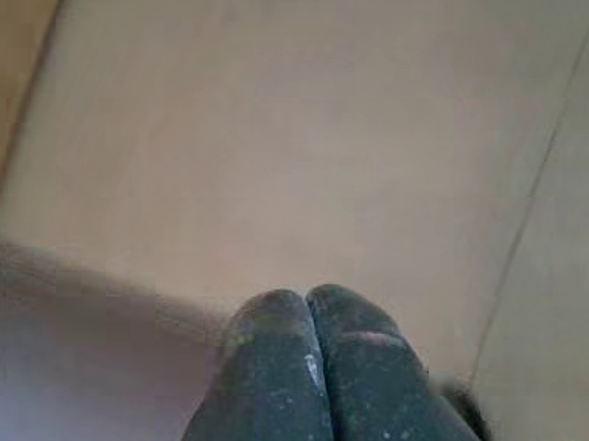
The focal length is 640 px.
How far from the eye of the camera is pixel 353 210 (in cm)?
66.2

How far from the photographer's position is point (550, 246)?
0.645 metres

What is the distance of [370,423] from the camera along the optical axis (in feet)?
0.200

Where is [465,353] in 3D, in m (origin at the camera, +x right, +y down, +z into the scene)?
(0.170, 0.133, 0.635)

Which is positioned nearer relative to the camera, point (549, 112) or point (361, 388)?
point (361, 388)

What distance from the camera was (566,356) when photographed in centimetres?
63.0

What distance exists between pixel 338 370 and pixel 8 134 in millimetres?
705

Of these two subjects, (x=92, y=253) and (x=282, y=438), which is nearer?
(x=282, y=438)

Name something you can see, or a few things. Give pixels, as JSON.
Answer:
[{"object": "grey floor mat", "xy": [55, 412]}]

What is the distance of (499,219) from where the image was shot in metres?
0.651

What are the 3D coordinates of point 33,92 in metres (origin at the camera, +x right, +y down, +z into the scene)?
(-0.290, -0.142, 0.700)

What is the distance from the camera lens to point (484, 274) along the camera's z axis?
2.115ft

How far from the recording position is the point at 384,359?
0.228 ft

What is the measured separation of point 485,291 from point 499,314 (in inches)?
1.05

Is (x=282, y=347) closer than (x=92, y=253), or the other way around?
(x=282, y=347)

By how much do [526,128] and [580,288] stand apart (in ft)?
0.554

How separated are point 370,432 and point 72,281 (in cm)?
66.0

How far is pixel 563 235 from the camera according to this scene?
64.5 centimetres
